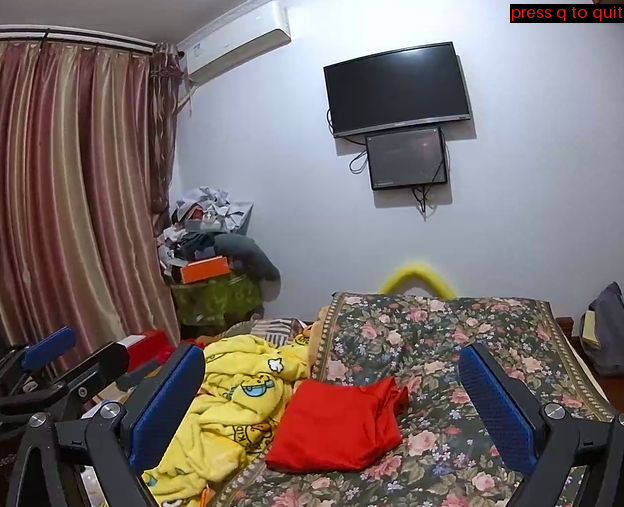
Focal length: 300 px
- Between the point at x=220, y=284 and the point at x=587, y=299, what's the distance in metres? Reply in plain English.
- The distance separating the point at x=220, y=284 and the point at x=587, y=299 is roughly 2.09m.
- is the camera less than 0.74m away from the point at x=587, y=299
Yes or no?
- no
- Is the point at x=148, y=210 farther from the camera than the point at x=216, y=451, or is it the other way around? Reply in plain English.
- For the point at x=148, y=210 versus the point at x=216, y=451, the deeper object is the point at x=148, y=210.
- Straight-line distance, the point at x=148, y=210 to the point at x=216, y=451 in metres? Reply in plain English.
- The point at x=216, y=451 lies at a distance from the point at x=148, y=210 of about 1.78m.
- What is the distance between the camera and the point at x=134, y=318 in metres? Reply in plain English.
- From the lens, the point at x=134, y=318 is about 1.63m away.
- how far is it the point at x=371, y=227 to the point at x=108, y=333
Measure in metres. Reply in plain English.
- The distance separating the point at x=371, y=227 and the point at x=108, y=333 is roughly 1.66m.
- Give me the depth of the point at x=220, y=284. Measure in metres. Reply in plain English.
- The point at x=220, y=284 appears at a camera distance of 1.66m.
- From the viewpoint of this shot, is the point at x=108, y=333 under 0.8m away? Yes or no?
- no
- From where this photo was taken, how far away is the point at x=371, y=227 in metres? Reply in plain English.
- The range from the camera to the point at x=371, y=227 is 1.61m.
